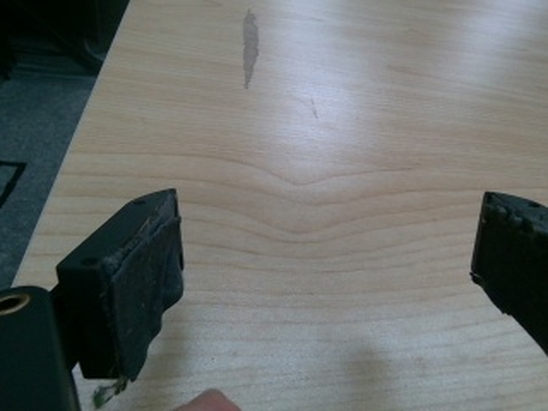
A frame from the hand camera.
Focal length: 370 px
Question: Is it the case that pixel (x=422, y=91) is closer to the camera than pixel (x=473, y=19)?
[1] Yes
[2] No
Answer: [1] Yes

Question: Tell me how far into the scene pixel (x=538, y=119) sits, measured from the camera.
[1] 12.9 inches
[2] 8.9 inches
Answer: [2] 8.9 inches

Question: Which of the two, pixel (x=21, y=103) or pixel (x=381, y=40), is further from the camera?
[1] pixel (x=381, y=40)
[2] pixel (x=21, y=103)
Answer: [2] pixel (x=21, y=103)

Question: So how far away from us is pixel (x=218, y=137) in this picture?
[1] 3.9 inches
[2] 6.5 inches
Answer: [2] 6.5 inches

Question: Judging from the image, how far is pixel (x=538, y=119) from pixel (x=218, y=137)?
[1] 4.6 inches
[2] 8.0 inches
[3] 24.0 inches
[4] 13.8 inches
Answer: [2] 8.0 inches

